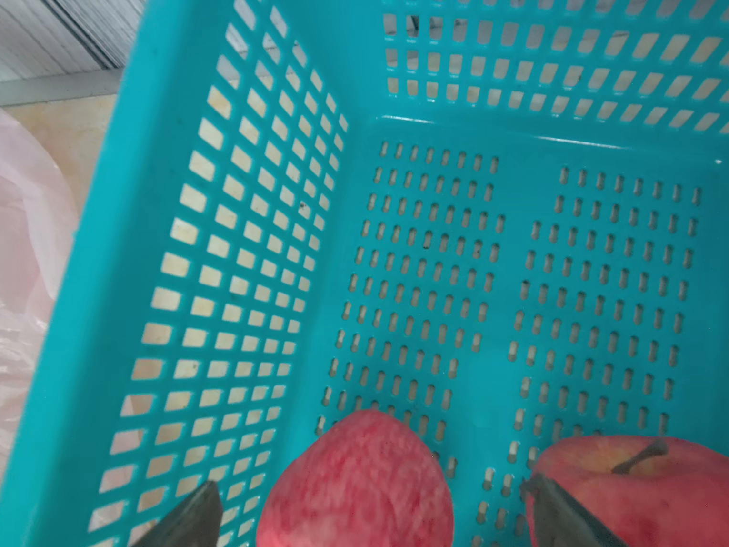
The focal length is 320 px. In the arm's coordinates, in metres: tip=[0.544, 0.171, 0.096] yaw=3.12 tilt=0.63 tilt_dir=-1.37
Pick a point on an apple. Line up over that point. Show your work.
Apple: pixel (348, 520)
Where the gripper would land: (390, 460)
Gap right in the picture ≈ -0.012 m
Gap up in the picture ≈ -0.015 m
Picture right, in the arm's axes = (cos(yaw), sin(yaw)) = (cos(3.12), sin(3.12)) = (-1.000, 0.022)
Picture up, in the arm's axes = (-sin(yaw), cos(yaw)) = (-0.022, -1.000)
Move = gap right × picture right + gap up × picture up = -0.012 × (-1.000, 0.022) + (-0.015) × (-0.022, -1.000) = (0.012, 0.015) m
New position = tip + move = (0.544, 0.171) + (0.012, 0.015) = (0.556, 0.186) m
Distance to move = √(0.012² + 0.015²) = 0.019 m
Lined up before moving (within 0.02 m)? 0.019 < 0.02, so yes
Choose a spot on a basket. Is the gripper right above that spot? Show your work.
Basket: pixel (234, 248)
Where the gripper would land: (390, 460)
Gap right in the picture ≈ -0.059 m
Gap up in the picture ≈ 0.072 m
Picture right, in the arm's axes = (cos(yaw), sin(yaw)) = (cos(3.12), sin(3.12)) = (-1.000, 0.022)
Picture up, in the arm's axes = (-sin(yaw), cos(yaw)) = (-0.022, -1.000)
Move = gap right × picture right + gap up × picture up = -0.059 × (-1.000, 0.022) + 0.072 × (-0.022, -1.000) = (0.057, -0.073) m
New position = tip + move = (0.544, 0.171) + (0.057, -0.073) = (0.601, 0.098) m
Distance to move = √(0.057² + (-0.073)²) = 0.093 m
Lined up (within 0.02 m)? 0.093 ≥ 0.02, so no
